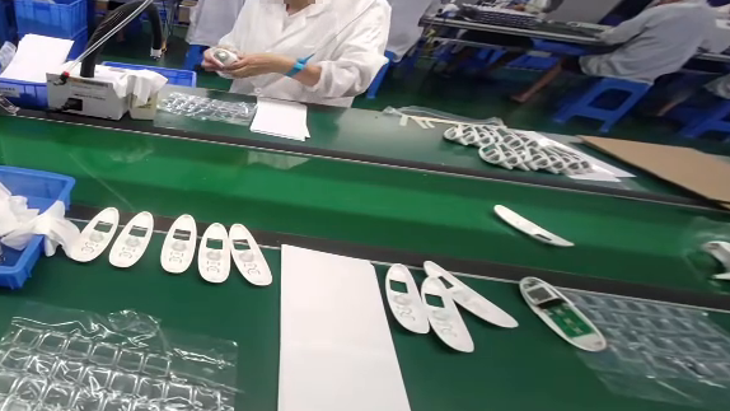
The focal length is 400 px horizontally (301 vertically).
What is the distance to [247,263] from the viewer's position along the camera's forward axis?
0.504 meters

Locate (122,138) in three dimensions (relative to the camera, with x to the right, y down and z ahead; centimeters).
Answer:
(-49.4, -20.1, 76.4)

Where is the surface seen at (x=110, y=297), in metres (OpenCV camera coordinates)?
(-0.255, 0.139, 0.373)

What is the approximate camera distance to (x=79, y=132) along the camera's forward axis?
69.6 centimetres

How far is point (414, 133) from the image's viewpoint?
1200 millimetres

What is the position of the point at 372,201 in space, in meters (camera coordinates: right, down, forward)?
(0.010, -0.009, 0.871)

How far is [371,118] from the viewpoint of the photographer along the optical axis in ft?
4.139

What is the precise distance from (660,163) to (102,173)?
1.368 metres

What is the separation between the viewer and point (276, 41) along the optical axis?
1053 mm

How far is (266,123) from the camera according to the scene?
3.030 feet

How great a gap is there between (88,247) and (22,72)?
63.6 centimetres

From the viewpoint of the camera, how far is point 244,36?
1.105 meters

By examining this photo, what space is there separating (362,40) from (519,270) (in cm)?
75.3

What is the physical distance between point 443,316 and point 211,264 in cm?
28.1

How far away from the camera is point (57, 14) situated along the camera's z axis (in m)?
2.147

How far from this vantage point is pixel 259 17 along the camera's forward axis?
1071 millimetres

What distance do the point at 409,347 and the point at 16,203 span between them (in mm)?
517
